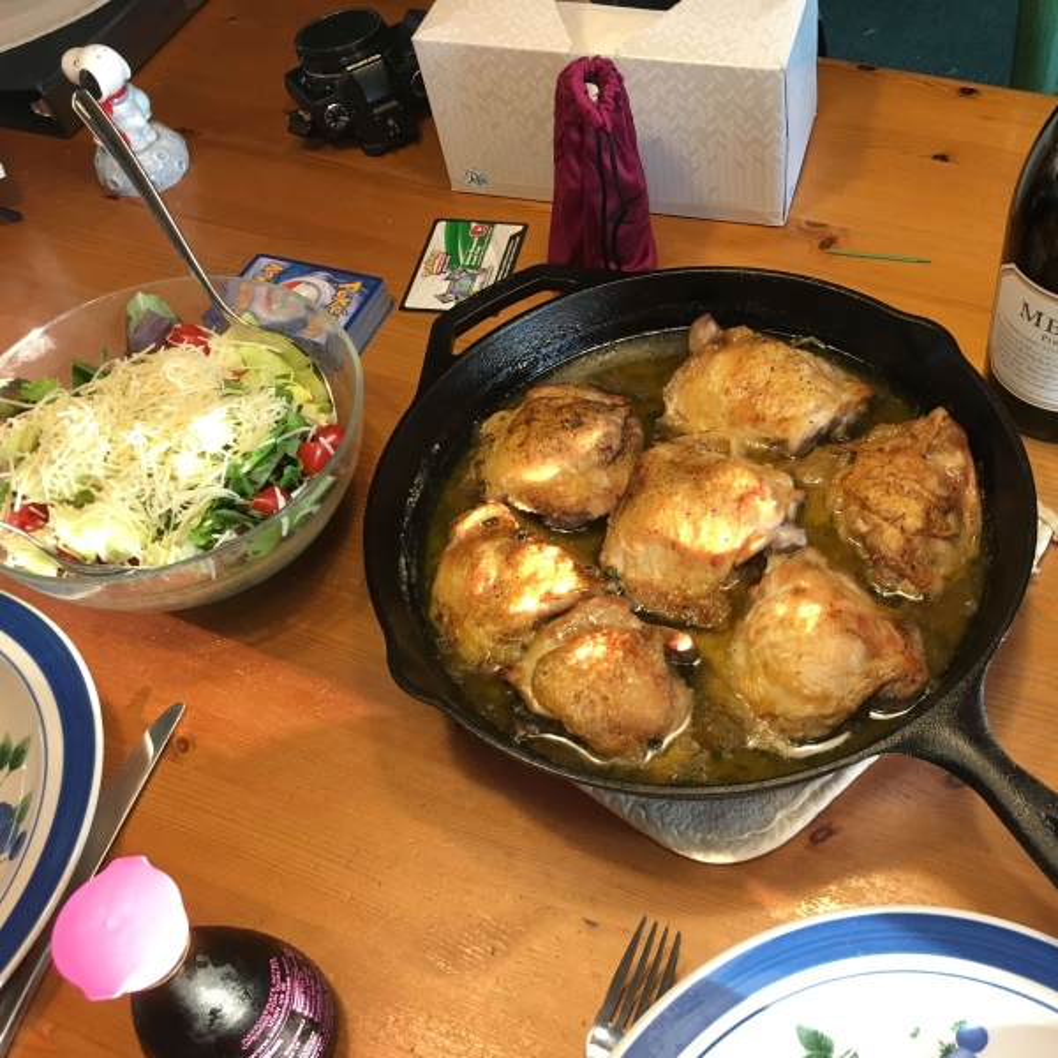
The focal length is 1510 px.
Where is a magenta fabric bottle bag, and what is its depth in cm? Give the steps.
Pixel: (598, 175)
Opposite edges: (586, 59), (607, 268)
Span in pixels = sqrt((607 - 586)**2 + (268 - 59)**2) = 210 px
Real span ~ 12.3 cm
Depth = focal length * real span / span in pixels = 1510 * 12.3 / 210 = 88.4 cm
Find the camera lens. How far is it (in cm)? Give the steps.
Pixel: (339, 41)
Opposite edges: (298, 57), (383, 22)
Span in pixels = sqrt((383 - 298)**2 + (57 - 22)**2) = 92 px
Real span ~ 6.2 cm
Depth = focal length * real span / span in pixels = 1510 * 6.2 / 92 = 101.8 cm
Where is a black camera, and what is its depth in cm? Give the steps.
Pixel: (358, 80)
Opposite edges: (335, 11), (381, 152)
Span in pixels = sqrt((381 - 335)**2 + (152 - 11)**2) = 148 px
Real span ~ 10.2 cm
Depth = focal length * real span / span in pixels = 1510 * 10.2 / 148 = 104.1 cm
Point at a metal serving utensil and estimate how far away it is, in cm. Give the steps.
Pixel: (175, 233)
Opposite edges: (73, 99), (323, 381)
Span in pixels = sqrt((323 - 73)**2 + (381 - 99)**2) = 377 px
Real span ~ 21.5 cm
Depth = focal length * real span / span in pixels = 1510 * 21.5 / 377 = 86.1 cm
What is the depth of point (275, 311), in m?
0.923
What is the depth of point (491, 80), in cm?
94.2
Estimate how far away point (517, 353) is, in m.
0.861
